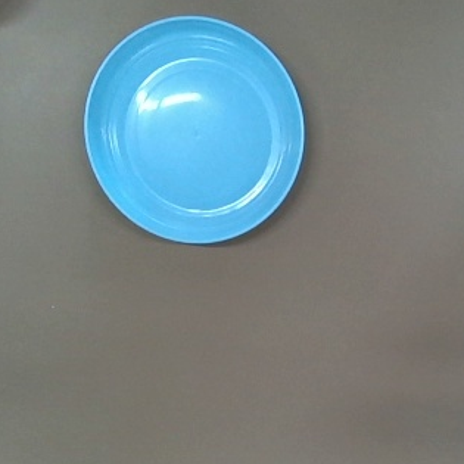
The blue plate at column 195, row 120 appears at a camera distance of 53.1 cm.
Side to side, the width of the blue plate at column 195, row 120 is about 19.9 cm.
